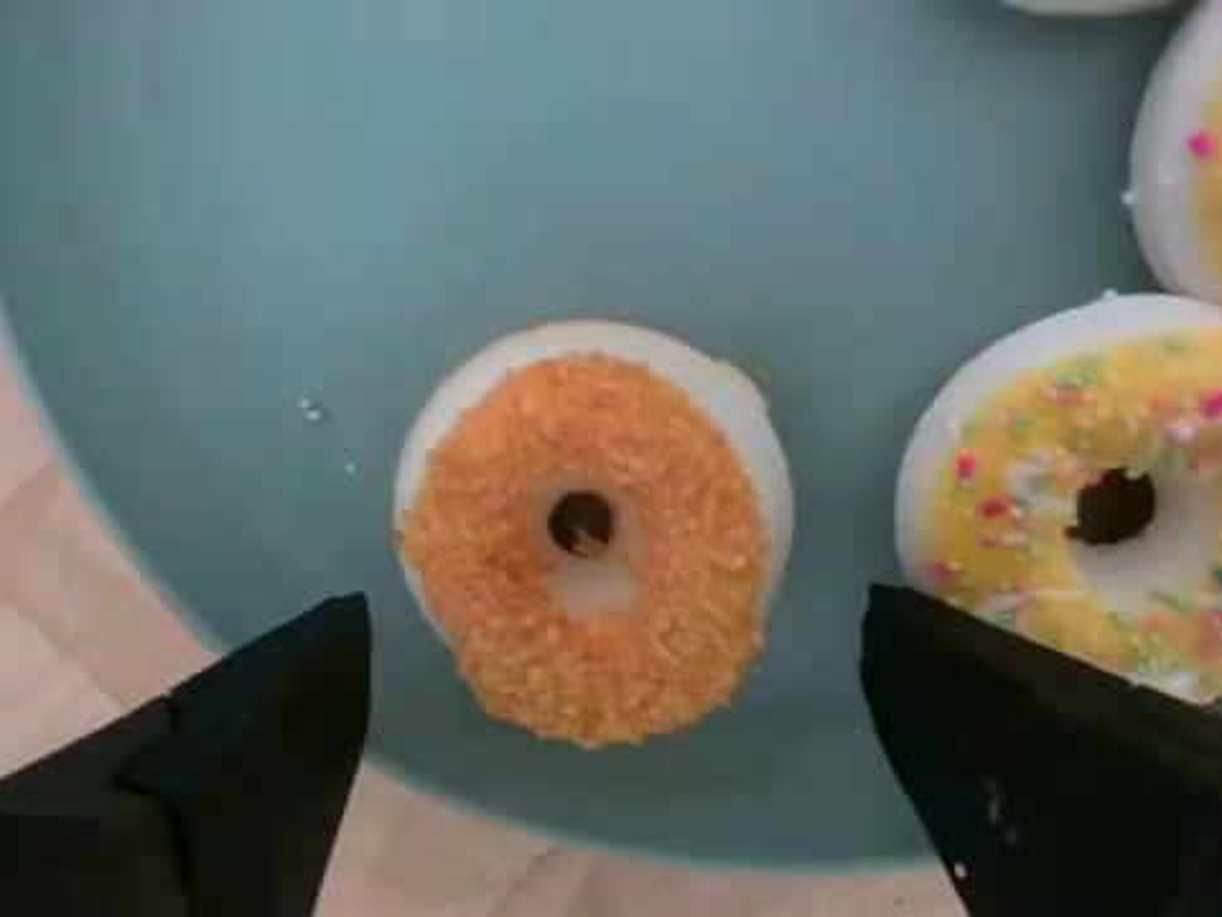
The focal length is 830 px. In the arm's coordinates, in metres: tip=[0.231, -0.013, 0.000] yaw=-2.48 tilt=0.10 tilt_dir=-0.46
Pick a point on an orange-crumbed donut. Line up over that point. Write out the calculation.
Orange-crumbed donut: pixel (586, 528)
Spot straight below the gripper: (607, 591)
Offset right in the image ≈ -0.002 m
Offset up in the image ≈ 0.008 m
Image right, in the arm's axes = (cos(yaw), sin(yaw)) = (cos(-2.48), sin(-2.48)) = (-0.789, -0.614)
Image up, in the arm's axes = (-sin(yaw), cos(yaw)) = (0.614, -0.789)
Move = offset right × image right + offset up × image up = -0.002 × (-0.789, -0.614) + 0.008 × (0.614, -0.789) = (0.006, -0.005) m
New position = tip + move = (0.231, -0.013) + (0.006, -0.005) = (0.237, -0.018) m
Length of the move = √(0.006² + (-0.005)²) = 0.008 m
Lined up to begin with (within 0.02 m)? 0.008 < 0.02, so yes
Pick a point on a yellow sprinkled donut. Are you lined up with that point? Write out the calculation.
Yellow sprinkled donut: pixel (1116, 523)
Spot straight below the gripper: (607, 591)
Offset right in the image ≈ 0.069 m
Offset up in the image ≈ 0.010 m
Image right, in the arm's axes = (cos(yaw), sin(yaw)) = (cos(-2.48), sin(-2.48)) = (-0.789, -0.614)
Image up, in the arm's axes = (-sin(yaw), cos(yaw)) = (0.614, -0.789)
Move = offset right × image right + offset up × image up = 0.069 × (-0.789, -0.614) + 0.010 × (0.614, -0.789) = (-0.048, -0.050) m
New position = tip + move = (0.231, -0.013) + (-0.048, -0.050) = (0.183, -0.063) m
Length of the move = √((-0.048)² + (-0.050)²) = 0.069 m
Lined up (within 0.02 m)? 0.069 ≥ 0.02, so no
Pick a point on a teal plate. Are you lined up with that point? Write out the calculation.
Teal plate: pixel (347, 156)
Spot straight below the gripper: (607, 591)
Offset right in the image ≈ -0.037 m
Offset up in the image ≈ 0.059 m
Image right, in the arm's axes = (cos(yaw), sin(yaw)) = (cos(-2.48), sin(-2.48)) = (-0.789, -0.614)
Image up, in the arm's axes = (-sin(yaw), cos(yaw)) = (0.614, -0.789)
Move = offset right × image right + offset up × image up = -0.037 × (-0.789, -0.614) + 0.059 × (0.614, -0.789) = (0.065, -0.024) m
New position = tip + move = (0.231, -0.013) + (0.065, -0.024) = (0.296, -0.037) m
Length of the move = √(0.065² + (-0.024)²) = 0.069 m
Lined up (within 0.02 m)? 0.069 ≥ 0.02, so no
